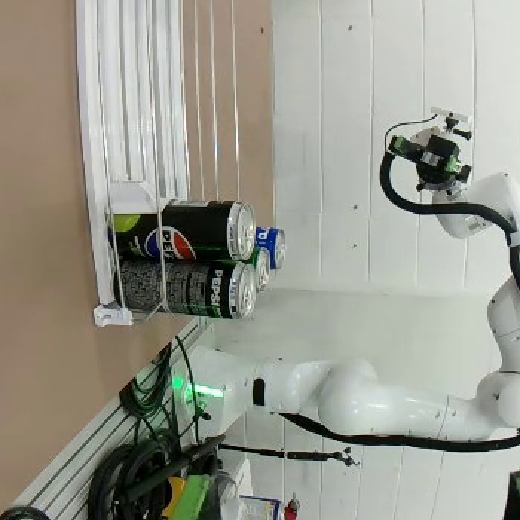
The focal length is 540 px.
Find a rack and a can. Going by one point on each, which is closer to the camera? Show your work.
Rack: pixel (147, 52), depth ≈ 53.3 cm
Can: pixel (201, 228), depth ≈ 47.4 cm
Compare the depths: 47.4 < 53.3
Closer to the camera: can
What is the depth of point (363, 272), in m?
2.025
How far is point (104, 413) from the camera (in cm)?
81.4
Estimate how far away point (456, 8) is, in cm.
161.6
